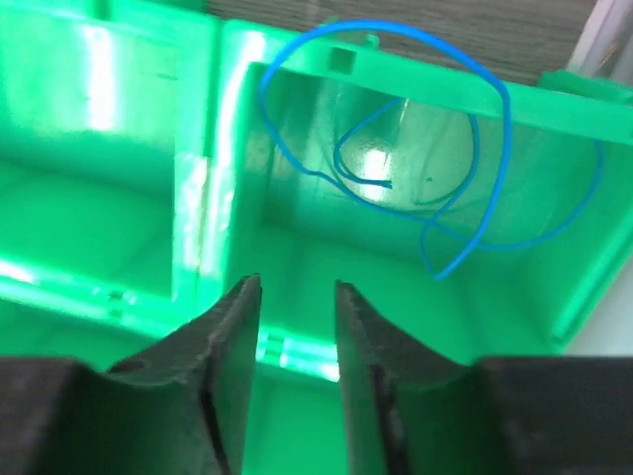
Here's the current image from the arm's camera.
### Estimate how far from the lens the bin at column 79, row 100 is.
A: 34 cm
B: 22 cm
B: 22 cm

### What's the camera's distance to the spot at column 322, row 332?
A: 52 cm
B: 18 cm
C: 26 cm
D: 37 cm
B: 18 cm

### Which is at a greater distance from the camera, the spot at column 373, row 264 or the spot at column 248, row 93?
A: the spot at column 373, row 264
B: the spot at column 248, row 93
A: the spot at column 373, row 264

